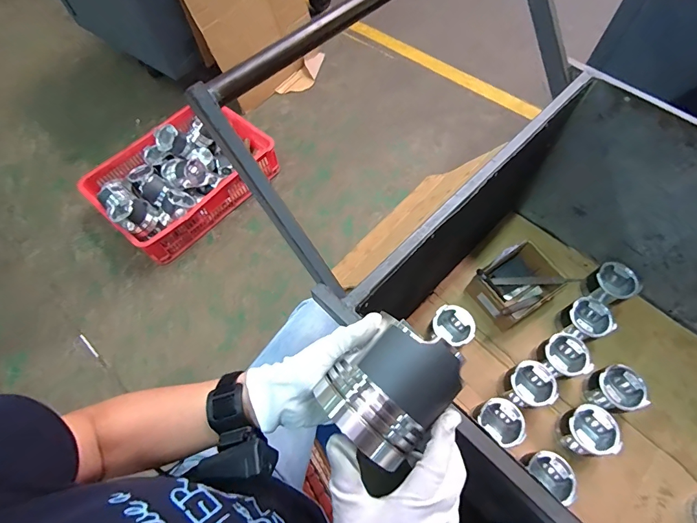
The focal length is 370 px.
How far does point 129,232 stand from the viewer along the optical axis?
1.21 meters

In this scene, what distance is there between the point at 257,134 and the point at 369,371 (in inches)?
54.87

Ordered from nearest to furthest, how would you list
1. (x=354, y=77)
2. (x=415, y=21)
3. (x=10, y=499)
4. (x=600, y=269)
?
(x=10, y=499), (x=600, y=269), (x=354, y=77), (x=415, y=21)

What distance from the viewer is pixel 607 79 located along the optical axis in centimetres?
76.2

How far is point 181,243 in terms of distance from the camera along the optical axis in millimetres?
1329

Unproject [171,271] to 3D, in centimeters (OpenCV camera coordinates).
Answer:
(-61.9, 3.5, 131.0)

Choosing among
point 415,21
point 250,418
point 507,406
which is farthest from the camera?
point 415,21

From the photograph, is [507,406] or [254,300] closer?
[507,406]

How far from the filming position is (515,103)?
61.82 inches

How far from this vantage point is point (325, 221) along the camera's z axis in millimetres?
1471

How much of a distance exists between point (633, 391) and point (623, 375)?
0.04 m

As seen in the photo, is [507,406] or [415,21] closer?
[507,406]

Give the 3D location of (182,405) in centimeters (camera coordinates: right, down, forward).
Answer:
(-16.1, 14.0, 36.3)

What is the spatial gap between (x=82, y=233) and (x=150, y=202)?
304 millimetres

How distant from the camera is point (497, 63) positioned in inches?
78.93

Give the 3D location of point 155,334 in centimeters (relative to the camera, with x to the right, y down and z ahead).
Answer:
(-62.7, 23.8, 121.5)

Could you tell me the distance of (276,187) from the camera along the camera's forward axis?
5.058ft

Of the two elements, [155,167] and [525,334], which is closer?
[525,334]

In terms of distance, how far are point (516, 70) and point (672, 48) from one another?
3.423ft

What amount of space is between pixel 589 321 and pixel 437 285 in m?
0.38

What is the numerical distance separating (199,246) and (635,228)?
131.7 cm

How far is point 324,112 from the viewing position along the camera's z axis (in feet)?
5.54

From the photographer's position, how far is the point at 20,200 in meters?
1.51
